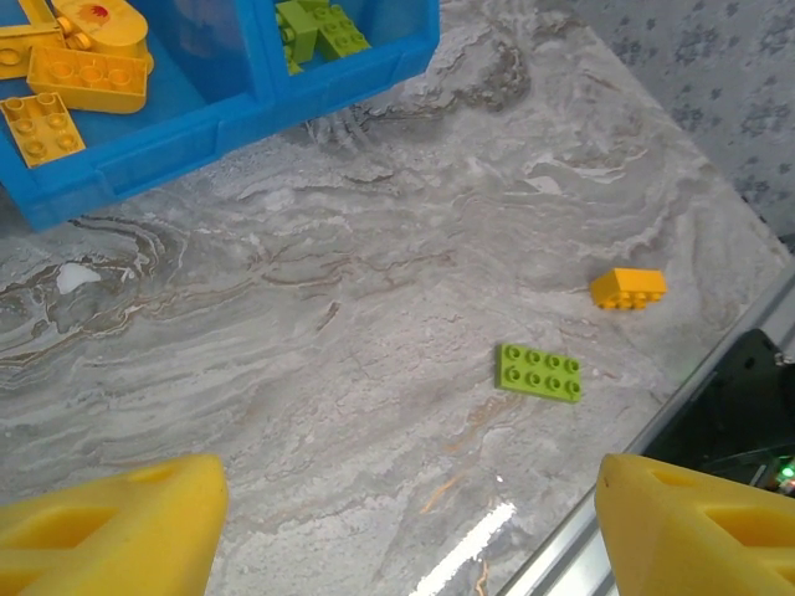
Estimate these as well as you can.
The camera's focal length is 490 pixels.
How far forward, along the gripper's axis, is the green lego at pixel <539, 373> from the tips of the jaws? Reply in plain English.
The along-axis distance from the fingertips to the green lego at pixel <539, 373> works out to 218mm.
How distant is the blue bin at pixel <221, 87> from the gripper fingertips? Reply in plain English.
Distance from the fingertips to the blue bin: 317mm.
What's the approach distance from the fingertips to the orange lego at pixel <622, 288>? Reply in plain English.
Counting only the direction the gripper points, the orange lego at pixel <622, 288> is ahead of the jaw tips by 270mm.
Give me the side offset to the green lego at pixel <539, 373>, measured from the fingertips. Reply in plain English.
With respect to the gripper tips, the lateral displacement of the green lego at pixel <539, 373> is 92mm right.
Operator check: the orange lego at pixel <622, 288> left or right of TCP? Reply in plain English.
The lateral correction needed for the orange lego at pixel <622, 288> is to the right.
